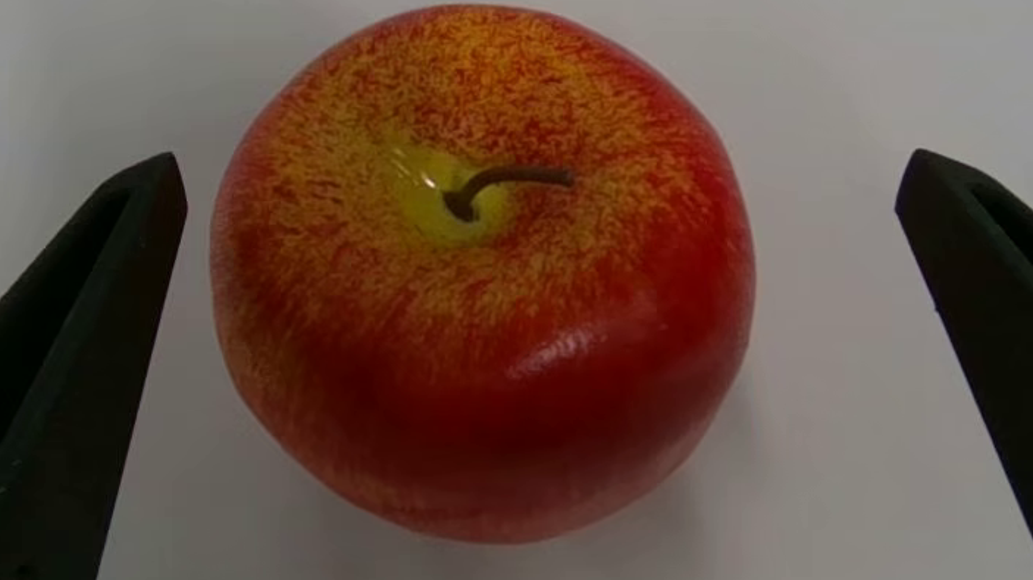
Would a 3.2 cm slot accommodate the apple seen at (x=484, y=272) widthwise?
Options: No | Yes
No
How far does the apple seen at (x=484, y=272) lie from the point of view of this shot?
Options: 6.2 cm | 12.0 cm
12.0 cm
